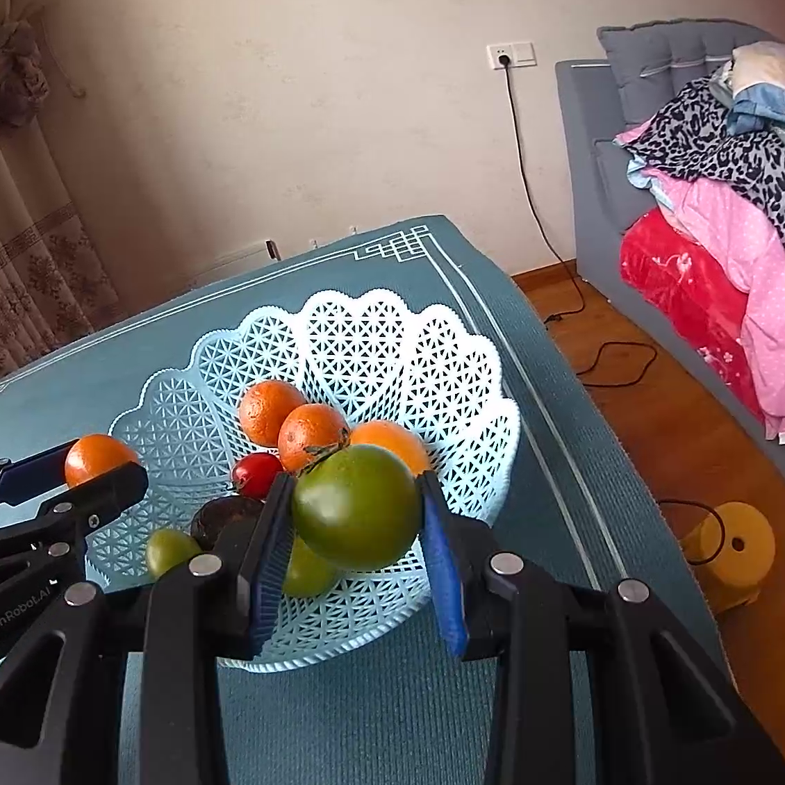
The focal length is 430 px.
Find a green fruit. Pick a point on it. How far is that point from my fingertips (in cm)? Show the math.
Where the fingertips would meet: pixel (359, 492), depth ≈ 12.9 cm
Green fruit: pixel (358, 503), depth ≈ 10.0 cm
Forward = object depth − fingertip depth = 10.0 − 12.9 = -2.9 cm
Right of the fingertips ≈ 0.0 cm
Down from the fingertips ≈ -0.5 cm
Distance = √(forward² + right² + down²) = √((-2.9)² + 0.0² + (-0.5)²) = 2.9 cm
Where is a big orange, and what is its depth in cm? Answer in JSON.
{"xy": [95, 453], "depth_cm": 16.1}
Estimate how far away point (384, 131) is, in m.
1.200
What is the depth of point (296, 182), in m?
1.266
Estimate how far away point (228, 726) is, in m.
0.133
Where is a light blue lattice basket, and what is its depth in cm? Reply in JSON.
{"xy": [365, 356], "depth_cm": 25.7}
